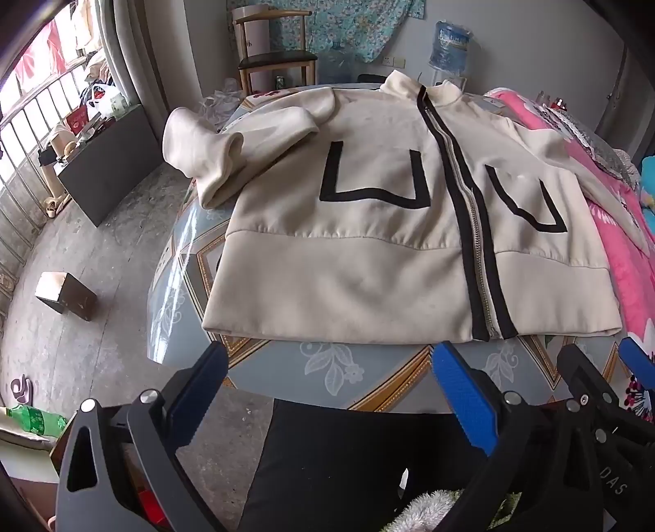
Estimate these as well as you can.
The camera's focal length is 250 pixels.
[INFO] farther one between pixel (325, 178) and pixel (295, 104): pixel (295, 104)
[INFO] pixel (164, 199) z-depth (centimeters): 94.6
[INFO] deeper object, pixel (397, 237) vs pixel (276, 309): pixel (397, 237)
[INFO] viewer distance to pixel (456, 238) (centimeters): 21.0
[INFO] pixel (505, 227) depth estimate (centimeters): 21.2
